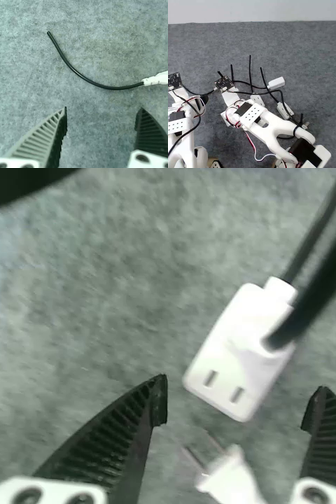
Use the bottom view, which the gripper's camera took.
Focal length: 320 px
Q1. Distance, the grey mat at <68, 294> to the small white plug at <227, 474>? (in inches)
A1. Straight line: 4 in.

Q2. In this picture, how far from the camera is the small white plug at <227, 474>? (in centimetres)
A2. About 14 cm.

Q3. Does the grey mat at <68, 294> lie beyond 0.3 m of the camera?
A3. No.

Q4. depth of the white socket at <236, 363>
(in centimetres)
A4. Maybe 14 cm.

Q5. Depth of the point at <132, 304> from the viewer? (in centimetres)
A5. The point at <132, 304> sits about 15 cm away.

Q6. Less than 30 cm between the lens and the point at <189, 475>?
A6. Yes.

